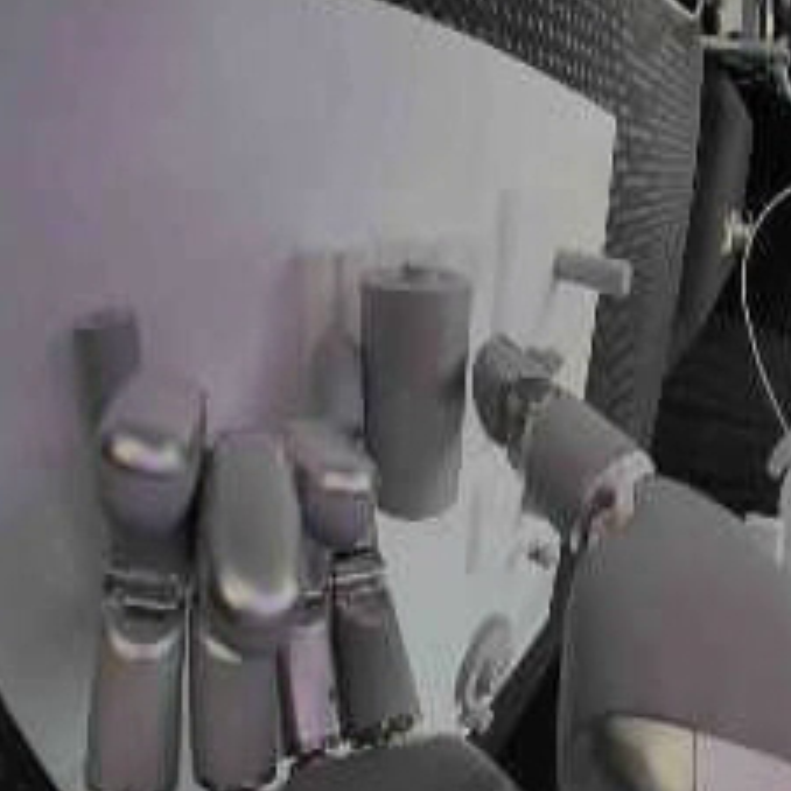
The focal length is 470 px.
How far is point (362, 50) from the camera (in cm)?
12.3
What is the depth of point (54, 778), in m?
0.10
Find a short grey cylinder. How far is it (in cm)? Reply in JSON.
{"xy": [418, 320], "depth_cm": 12.4}
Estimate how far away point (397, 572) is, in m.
0.21
